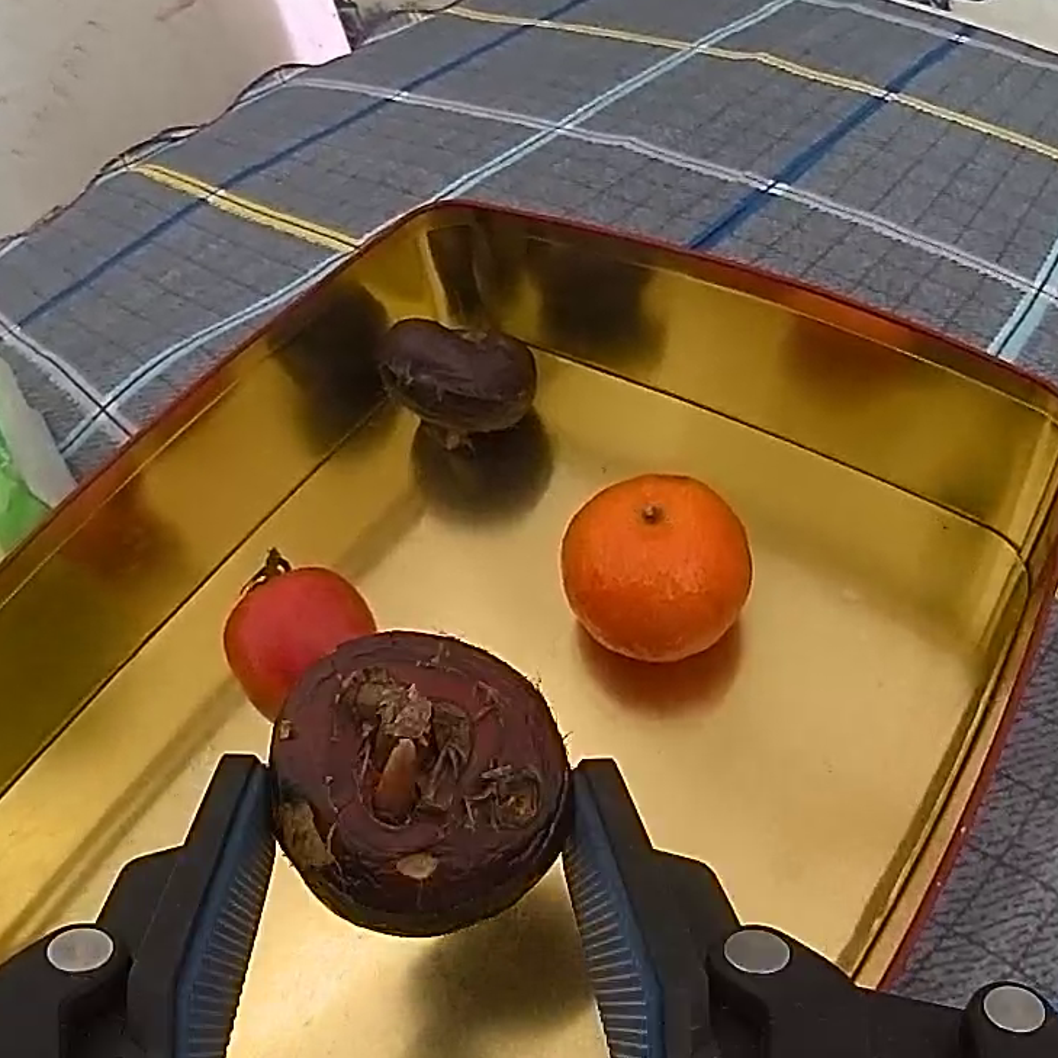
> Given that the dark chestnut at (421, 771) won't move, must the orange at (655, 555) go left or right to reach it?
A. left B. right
A
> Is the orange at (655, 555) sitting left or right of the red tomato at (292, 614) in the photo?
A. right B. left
A
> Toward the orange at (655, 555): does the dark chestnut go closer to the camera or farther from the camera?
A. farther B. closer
A
